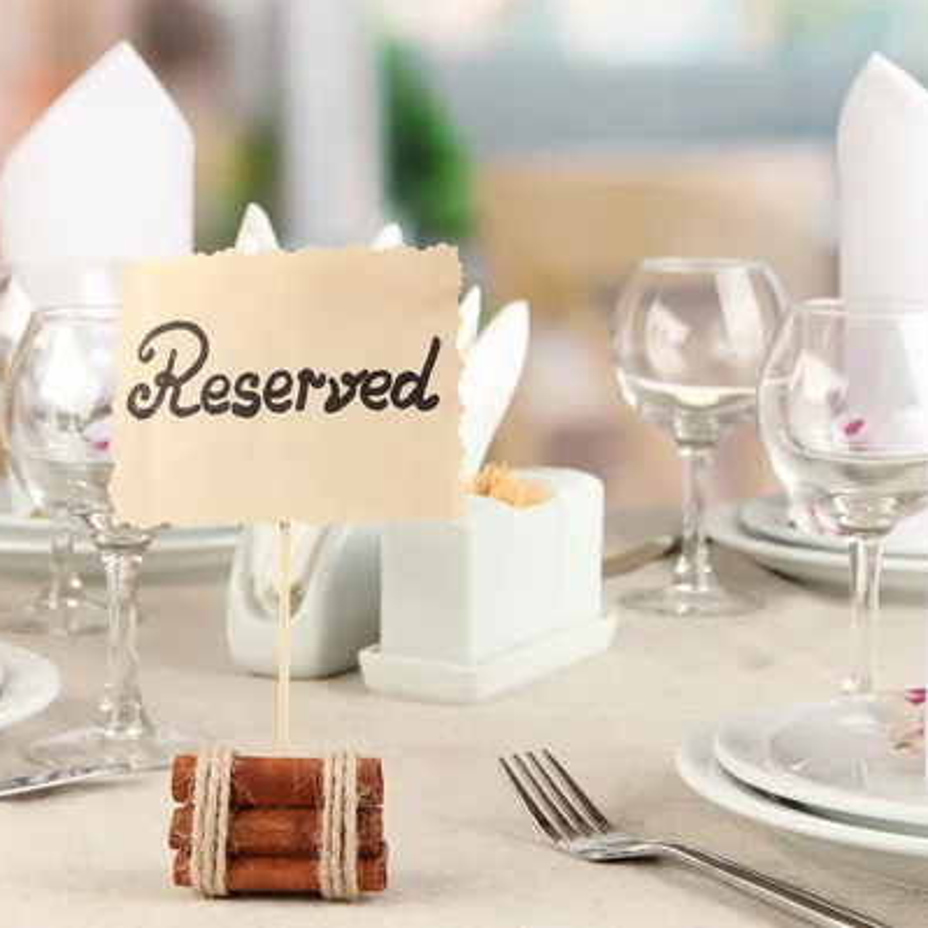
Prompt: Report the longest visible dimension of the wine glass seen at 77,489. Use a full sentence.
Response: The physical length of the wine glass seen at 77,489 comes to roughly 15.8 centimeters.

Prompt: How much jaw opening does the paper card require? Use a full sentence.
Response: The real width of the paper card is roughly 10.8 centimeters.

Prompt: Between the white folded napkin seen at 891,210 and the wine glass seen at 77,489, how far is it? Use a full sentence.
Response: From the wine glass seen at 77,489 to the white folded napkin seen at 891,210 it is 46.2 centimeters.

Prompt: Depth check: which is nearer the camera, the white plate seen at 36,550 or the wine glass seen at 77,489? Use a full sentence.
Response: Comparing how far the white plate seen at 36,550 and the wine glass seen at 77,489 are from the camera, the nearer is the wine glass.

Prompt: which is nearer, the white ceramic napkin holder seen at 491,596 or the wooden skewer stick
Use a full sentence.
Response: Of the two, the white ceramic napkin holder seen at 491,596 and the wooden skewer stick, the one nearest the camera is the wooden skewer stick.

